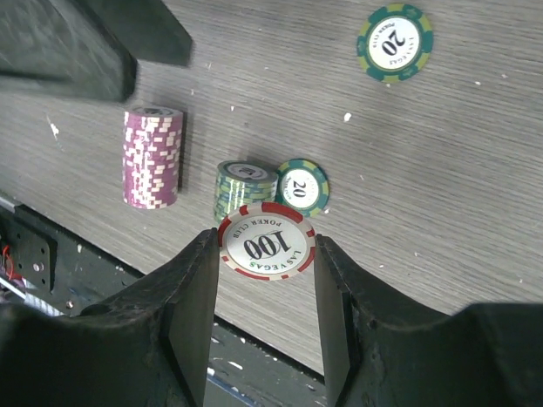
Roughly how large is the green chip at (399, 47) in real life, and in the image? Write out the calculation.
Physical span ≈ 3.9 cm
Edges: (369, 17), (420, 68)
Span in the image = √((420 − 369)² + (68 − 17)²) = 72 px
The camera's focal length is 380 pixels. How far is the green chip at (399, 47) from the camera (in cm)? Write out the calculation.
Depth = focal length × physical span ÷ span in the image = 380 × 3.9 ÷ 72 = 20.6 cm
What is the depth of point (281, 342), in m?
0.298
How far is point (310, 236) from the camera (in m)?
0.143
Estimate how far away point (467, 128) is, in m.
0.200
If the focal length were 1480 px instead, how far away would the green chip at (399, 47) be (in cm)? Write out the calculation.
Depth = focal length × physical span ÷ span in the image = 1480 × 3.9 ÷ 72 = 80.2 cm
